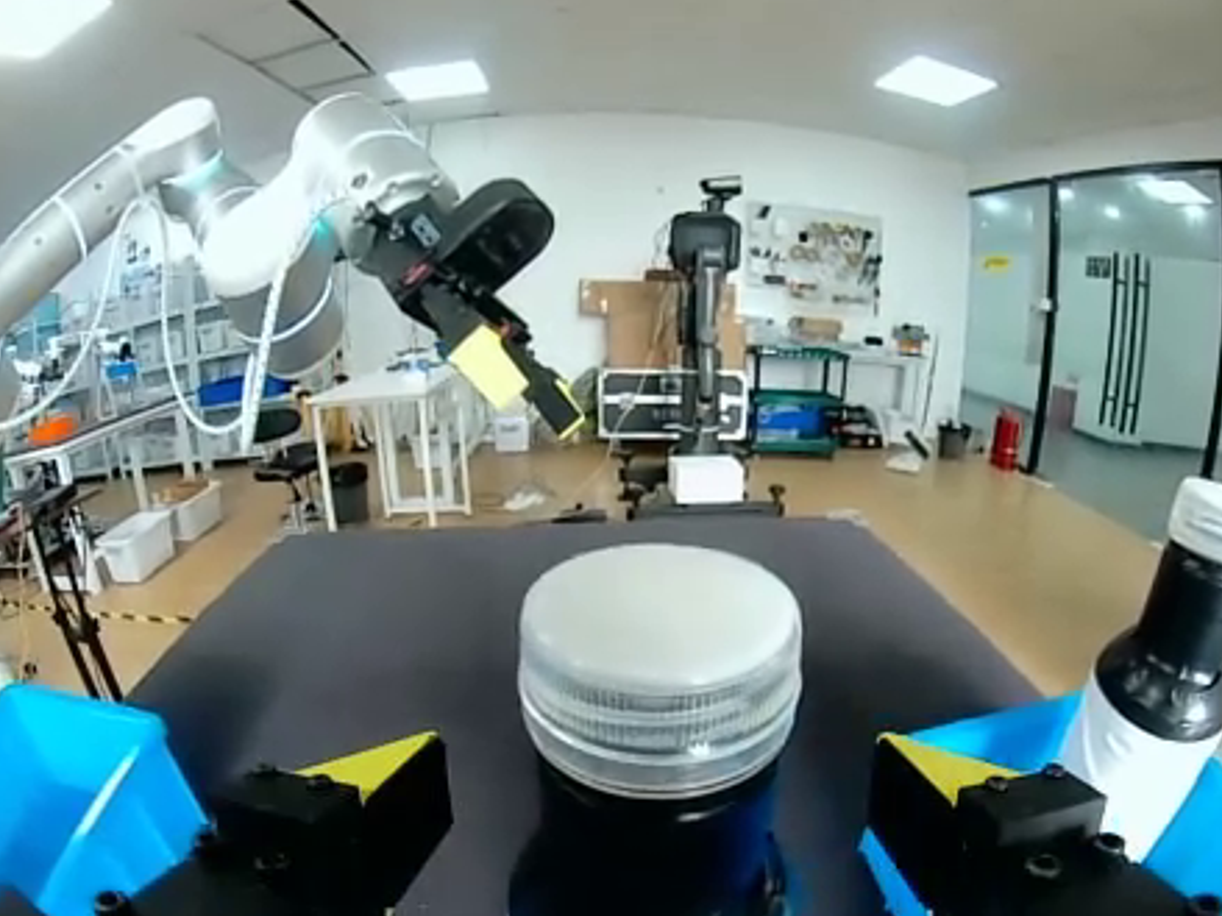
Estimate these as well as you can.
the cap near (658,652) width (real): 1.4 in.
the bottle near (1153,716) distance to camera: 5.5 in.
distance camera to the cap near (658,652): 2.7 in.
